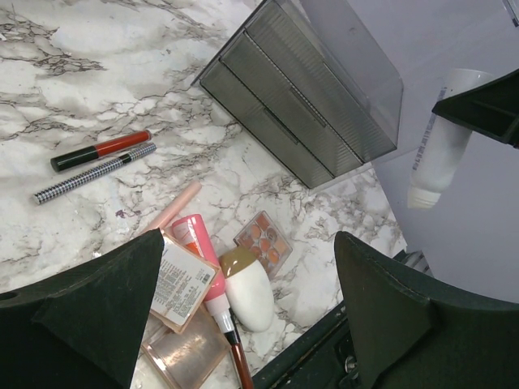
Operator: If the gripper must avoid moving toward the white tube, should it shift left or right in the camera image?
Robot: Left.
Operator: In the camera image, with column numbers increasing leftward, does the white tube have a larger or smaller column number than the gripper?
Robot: Smaller.
